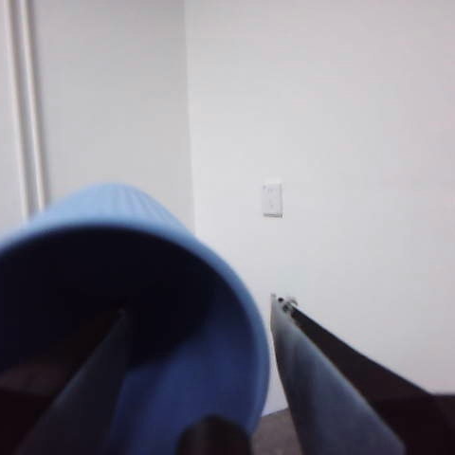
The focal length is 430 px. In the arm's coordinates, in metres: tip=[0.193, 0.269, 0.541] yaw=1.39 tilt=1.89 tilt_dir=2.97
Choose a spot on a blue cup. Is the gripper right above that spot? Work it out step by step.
Blue cup: at (136, 285)
Spot straight below the gripper: (211, 334)
Error right in the image: about -0.031 m
Error up in the image: about 0.051 m
Image right, in the arm's axes = (cos(yaw), sin(yaw)) = (cos(1.39), sin(1.39)) = (0.180, 0.984)
Image up, in the arm's axes = (-sin(yaw), cos(yaw)) = (-0.984, 0.180)
Move = error right * image right + error up * image up = -0.031 * (0.180, 0.984) + 0.051 * (-0.984, 0.180) = (-0.056, -0.021) m
Goal = tip + move = (0.193, 0.269) + (-0.056, -0.021) = (0.137, 0.248) m
Distance to move = sqrt((-0.056)^2 + (-0.021)^2) = 0.060 m
Lined up (within 0.02 m)? 0.060 >= 0.02, so no
